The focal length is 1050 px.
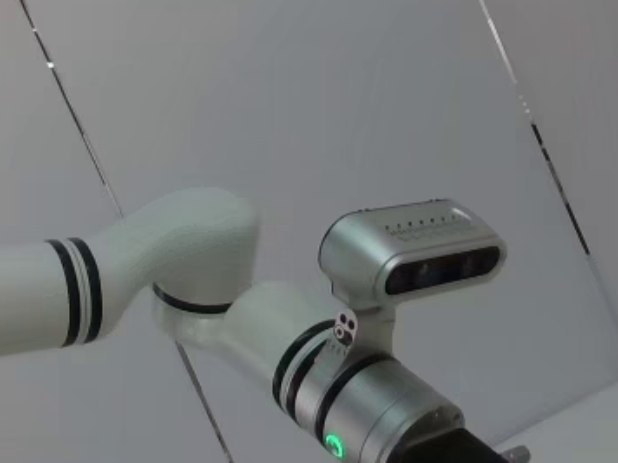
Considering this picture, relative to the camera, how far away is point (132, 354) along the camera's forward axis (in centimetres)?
92.8

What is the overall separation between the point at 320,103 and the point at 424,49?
119 millimetres

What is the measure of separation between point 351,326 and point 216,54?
472mm

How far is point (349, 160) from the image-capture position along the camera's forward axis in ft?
3.247

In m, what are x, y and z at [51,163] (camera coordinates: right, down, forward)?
(-0.221, -0.058, 0.922)

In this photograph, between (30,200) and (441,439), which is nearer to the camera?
(441,439)

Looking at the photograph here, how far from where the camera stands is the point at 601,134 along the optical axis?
942 millimetres

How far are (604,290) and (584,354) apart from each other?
68 mm

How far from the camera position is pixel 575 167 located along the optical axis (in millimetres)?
999

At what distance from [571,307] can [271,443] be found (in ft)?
1.086

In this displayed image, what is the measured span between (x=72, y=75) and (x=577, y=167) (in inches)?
18.61

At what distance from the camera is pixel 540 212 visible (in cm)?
103.8

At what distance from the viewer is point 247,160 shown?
96.4 centimetres

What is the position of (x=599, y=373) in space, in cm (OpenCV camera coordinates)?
(29.3, 14.4, 104.7)

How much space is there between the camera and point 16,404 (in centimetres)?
90.1

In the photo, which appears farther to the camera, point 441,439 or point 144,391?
point 144,391

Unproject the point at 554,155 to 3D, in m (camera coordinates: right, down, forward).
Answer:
(0.241, -0.075, 1.025)

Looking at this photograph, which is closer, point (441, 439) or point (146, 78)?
point (441, 439)

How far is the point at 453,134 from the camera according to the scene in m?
1.018

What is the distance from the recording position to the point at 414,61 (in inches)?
39.81

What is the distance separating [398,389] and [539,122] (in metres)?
0.553
